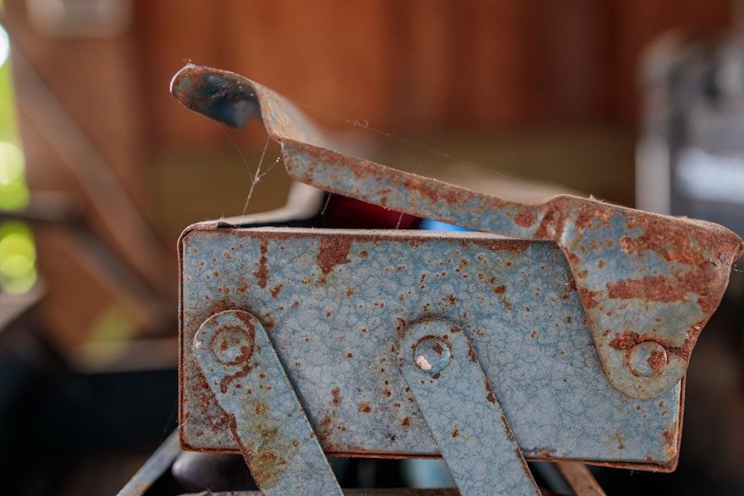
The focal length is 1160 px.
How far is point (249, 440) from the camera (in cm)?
24.0
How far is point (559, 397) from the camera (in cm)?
24.0
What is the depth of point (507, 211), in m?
0.231
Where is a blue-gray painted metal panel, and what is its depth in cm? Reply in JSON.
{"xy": [366, 325], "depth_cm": 23.8}
